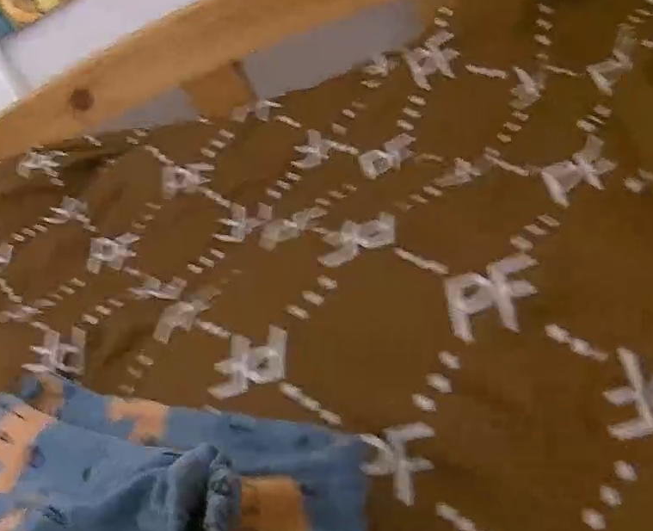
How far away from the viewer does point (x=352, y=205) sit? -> 33.2 centimetres from the camera.
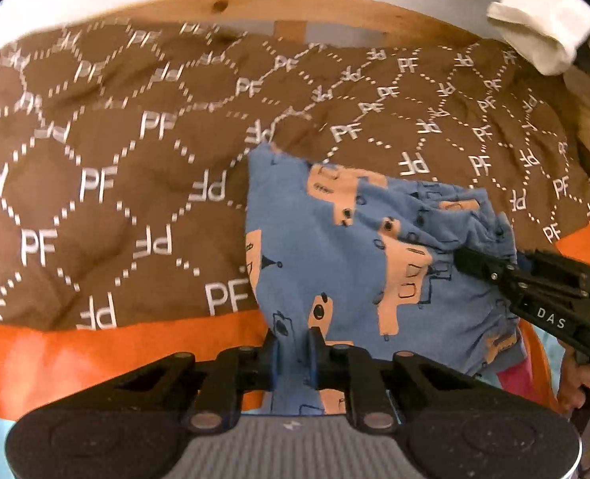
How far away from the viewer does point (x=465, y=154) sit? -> 28.7 centimetres from the camera.
